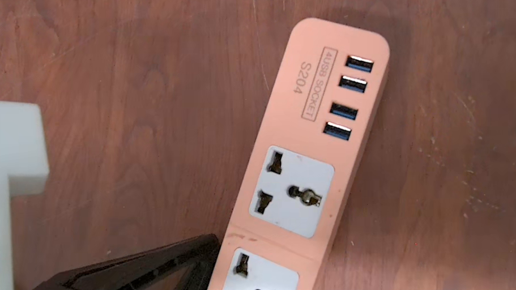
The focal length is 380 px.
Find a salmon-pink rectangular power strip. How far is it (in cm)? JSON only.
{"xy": [330, 82], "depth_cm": 17.8}
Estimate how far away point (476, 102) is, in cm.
19.8
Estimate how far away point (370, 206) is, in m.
0.207
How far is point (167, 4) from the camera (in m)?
0.249
